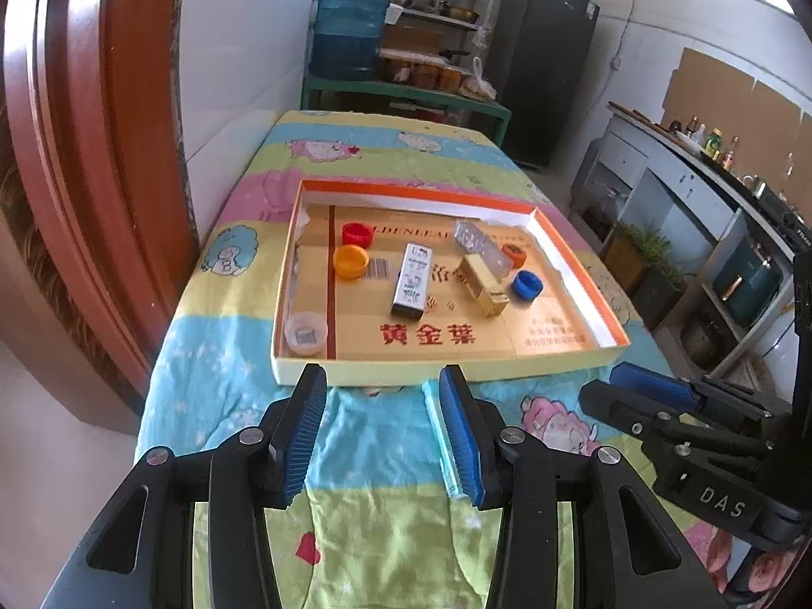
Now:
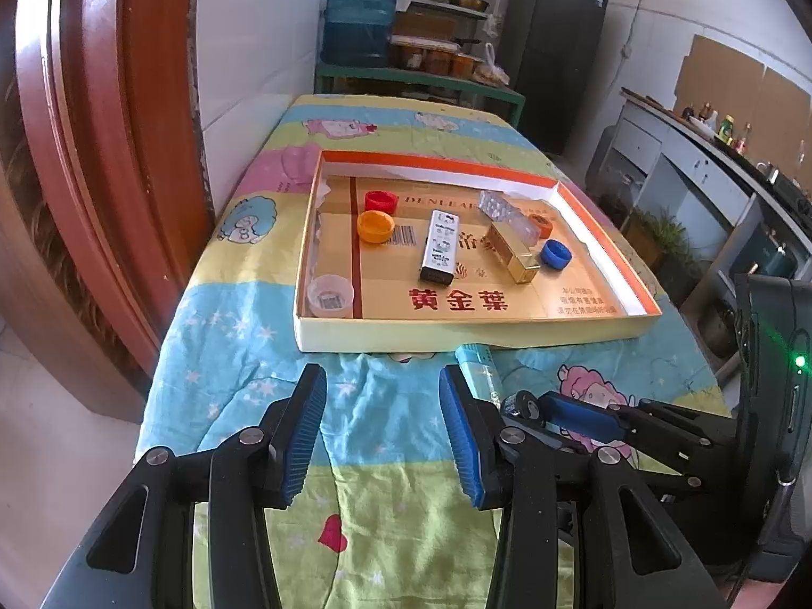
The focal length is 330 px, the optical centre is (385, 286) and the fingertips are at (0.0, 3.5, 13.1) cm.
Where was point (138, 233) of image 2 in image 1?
[127, 264]
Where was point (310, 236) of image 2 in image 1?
[288, 270]
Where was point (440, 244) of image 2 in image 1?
[412, 279]
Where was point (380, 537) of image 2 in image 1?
[349, 553]
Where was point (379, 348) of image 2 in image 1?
[350, 382]
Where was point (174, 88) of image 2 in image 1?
[158, 123]
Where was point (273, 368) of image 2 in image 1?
[254, 400]
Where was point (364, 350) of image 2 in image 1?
[336, 383]
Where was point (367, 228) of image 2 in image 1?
[342, 263]
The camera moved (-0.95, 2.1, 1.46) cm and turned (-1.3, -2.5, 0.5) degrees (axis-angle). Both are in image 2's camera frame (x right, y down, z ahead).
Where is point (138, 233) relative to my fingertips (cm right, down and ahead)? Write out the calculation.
Same point in image 1: (127, 264)
Lens distortion: too large to triangulate
Estimated depth ≈ 21.0 cm
Right of the camera ≈ -20.0 cm
Down from the camera ≈ -4.3 cm
Offset = (right, down, depth) - fingertips = (-20.0, -4.3, 21.0) - (0.0, 3.5, 13.1) = (-20.0, -7.8, 7.9) cm
Between the fingers? no
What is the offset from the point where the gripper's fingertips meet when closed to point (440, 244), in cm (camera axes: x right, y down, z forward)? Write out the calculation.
Same point in image 1: (412, 279)
Lens distortion: small
Corrected for the turn = (412, 279) rotated by (1.3, 2.5, -0.5) degrees = (426, 271)
Disparity in y = 271 - 244 = 27 px
Pixels from centre = 271 - 286 = -15 px
Depth = (focal length · move down - pixels from centre · move ahead) / disparity = (330 · 2.1 - (-15) · 1.46) / 27 = (693 - (-21.9)) / 27 = 714.9 / 27 = 26.5 cm
Right of the camera ≈ 4.5 cm
Down from the camera ≈ -3.5 cm
Offset = (right, down, depth) - fingertips = (4.5, -3.5, 26.5) - (0.0, 3.5, 13.1) = (4.5, -7.0, 13.4) cm
Between the fingers? no
